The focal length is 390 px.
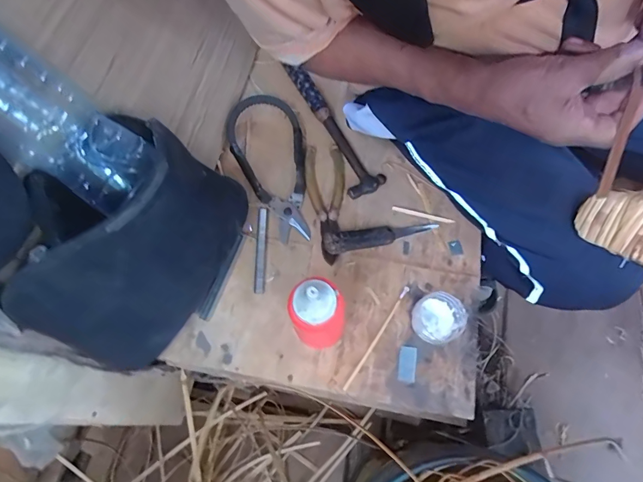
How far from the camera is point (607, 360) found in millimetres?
748

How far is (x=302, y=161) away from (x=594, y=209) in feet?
1.105

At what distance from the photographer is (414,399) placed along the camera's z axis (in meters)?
0.440

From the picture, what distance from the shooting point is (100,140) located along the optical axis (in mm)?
316

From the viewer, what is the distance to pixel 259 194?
0.512 m

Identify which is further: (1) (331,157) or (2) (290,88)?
(2) (290,88)

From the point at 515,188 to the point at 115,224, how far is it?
0.408 meters

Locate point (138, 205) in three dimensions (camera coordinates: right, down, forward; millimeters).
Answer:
(-143, -27, 304)

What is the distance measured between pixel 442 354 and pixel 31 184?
0.449m

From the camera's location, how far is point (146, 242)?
326mm

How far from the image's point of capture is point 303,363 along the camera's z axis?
451 millimetres

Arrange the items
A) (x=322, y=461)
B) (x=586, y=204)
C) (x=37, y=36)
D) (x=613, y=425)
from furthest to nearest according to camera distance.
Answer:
(x=613, y=425)
(x=322, y=461)
(x=586, y=204)
(x=37, y=36)

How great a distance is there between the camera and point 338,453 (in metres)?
0.613

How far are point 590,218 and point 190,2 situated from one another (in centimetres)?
51.3

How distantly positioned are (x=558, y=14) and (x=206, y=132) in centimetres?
39.9

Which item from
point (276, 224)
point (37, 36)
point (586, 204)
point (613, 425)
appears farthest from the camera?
point (613, 425)

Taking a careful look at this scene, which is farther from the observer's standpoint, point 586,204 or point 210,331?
point 210,331

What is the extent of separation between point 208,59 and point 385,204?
0.992 ft

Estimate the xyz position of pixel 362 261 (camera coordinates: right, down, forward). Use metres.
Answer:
(0.052, 0.026, 0.494)

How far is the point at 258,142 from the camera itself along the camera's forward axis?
55.8 centimetres

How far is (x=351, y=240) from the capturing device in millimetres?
478

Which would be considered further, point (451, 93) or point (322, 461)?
point (322, 461)

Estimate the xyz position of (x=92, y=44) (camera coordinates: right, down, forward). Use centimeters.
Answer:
(-21.8, -18.7, 37.0)
